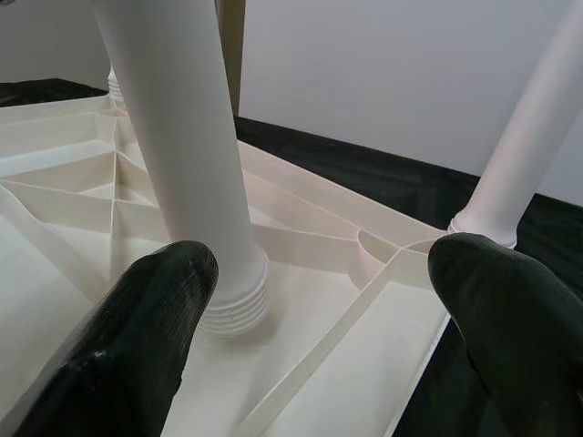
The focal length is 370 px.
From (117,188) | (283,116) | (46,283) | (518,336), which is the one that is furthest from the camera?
(283,116)

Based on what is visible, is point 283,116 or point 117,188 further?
point 283,116

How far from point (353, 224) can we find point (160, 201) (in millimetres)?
181

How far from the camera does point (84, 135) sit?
430mm

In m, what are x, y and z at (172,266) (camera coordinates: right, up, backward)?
(-0.027, -0.011, -0.079)

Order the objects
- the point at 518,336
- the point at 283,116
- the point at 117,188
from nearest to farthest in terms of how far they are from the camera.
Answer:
the point at 518,336
the point at 117,188
the point at 283,116

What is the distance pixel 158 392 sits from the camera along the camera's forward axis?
6.5 centimetres

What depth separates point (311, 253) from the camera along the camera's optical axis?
27.8cm

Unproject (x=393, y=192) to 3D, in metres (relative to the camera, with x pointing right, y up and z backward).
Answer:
(0.127, 0.029, -0.475)

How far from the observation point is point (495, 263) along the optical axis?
0.077m

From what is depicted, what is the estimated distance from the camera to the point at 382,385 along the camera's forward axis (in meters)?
0.192

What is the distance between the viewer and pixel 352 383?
0.189 meters

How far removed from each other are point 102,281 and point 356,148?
0.397 m

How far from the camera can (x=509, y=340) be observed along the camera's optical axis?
0.225 feet

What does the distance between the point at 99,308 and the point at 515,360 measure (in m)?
0.076

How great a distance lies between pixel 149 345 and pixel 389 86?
48.7 cm

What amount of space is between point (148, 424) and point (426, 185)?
0.486m

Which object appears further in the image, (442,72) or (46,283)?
(442,72)

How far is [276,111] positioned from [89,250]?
35.9cm

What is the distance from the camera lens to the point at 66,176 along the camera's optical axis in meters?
0.343

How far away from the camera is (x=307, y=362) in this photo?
18.5cm

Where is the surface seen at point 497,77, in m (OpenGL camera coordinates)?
(0.243, 0.165, -0.438)

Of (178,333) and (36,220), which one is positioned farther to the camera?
(36,220)
